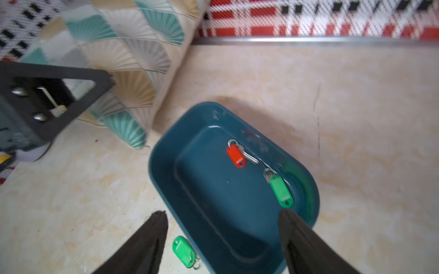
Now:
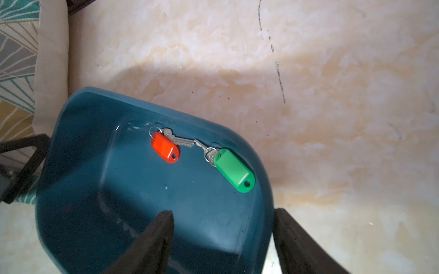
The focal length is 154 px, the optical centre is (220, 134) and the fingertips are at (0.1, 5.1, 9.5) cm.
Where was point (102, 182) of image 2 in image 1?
[179, 157]
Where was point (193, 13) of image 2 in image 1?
[273, 83]
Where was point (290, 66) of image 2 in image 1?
[326, 138]
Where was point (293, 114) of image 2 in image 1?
[322, 164]
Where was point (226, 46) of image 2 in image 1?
[289, 110]
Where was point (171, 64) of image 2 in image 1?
[250, 105]
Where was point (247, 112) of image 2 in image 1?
[294, 153]
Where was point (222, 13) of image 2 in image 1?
[292, 92]
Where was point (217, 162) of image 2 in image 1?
[271, 180]
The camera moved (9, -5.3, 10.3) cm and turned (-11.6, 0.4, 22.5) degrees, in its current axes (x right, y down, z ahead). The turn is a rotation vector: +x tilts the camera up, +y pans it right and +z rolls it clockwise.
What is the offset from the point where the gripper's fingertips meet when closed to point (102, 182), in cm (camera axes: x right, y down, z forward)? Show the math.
In image 1: (179, 157)
Lens distortion: small
Corrected for the turn = (179, 157) rotated by (11.6, -0.4, -22.5) degrees = (184, 140)
Parallax in x = 184 − 102 = 82 px
Pixels from centre = 184 − 220 = -36 px
Depth = (focal length × move right − pixels from centre × move ahead) / parallax = (154 × 9 − (-36) × 10.3) / 82 = (1386 − (-370.8)) / 82 = 1756.8 / 82 = 21.4 cm
Right of the camera ≈ -16.5 cm
Down from the camera ≈ 6.2 cm
Offset = (right, down, depth) − fingertips = (-16.5, 6.2, 21.4) − (0.1, 5.1, 9.5) = (-16.6, 1.1, 11.9) cm
Between the fingers? no
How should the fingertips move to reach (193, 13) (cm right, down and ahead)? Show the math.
In image 1: (273, 83)
Lens distortion: small
Corrected for the turn = (273, 83) rotated by (11.6, -0.4, -22.5) degrees = (245, 27)
Parallax in x = 245 − 193 = 52 px
Pixels from centre = 245 − 220 = 25 px
Depth = (focal length × move right − pixels from centre × move ahead) / parallax = (154 × 9 − 25 × 10.3) / 52 = (1386 − 257.5) / 52 = 1128.5 / 52 = 21.7 cm
Right of the camera ≈ -3.9 cm
Down from the camera ≈ -16.0 cm
Offset = (right, down, depth) − fingertips = (-3.9, -16.0, 21.7) − (0.1, 5.1, 9.5) = (-4.0, -21.1, 12.2) cm
Between the fingers? no
